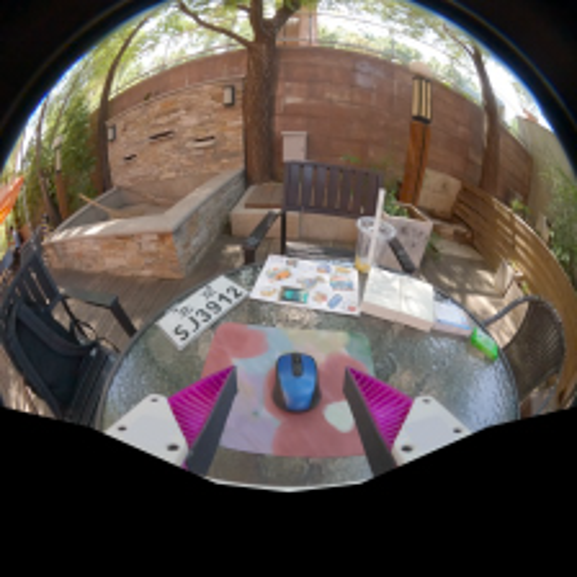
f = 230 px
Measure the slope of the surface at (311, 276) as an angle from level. Around 2°.
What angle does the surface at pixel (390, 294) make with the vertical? Around 89°.
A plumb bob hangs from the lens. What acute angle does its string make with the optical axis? Around 48°.
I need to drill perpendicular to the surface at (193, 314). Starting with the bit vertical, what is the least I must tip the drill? Around 1°.
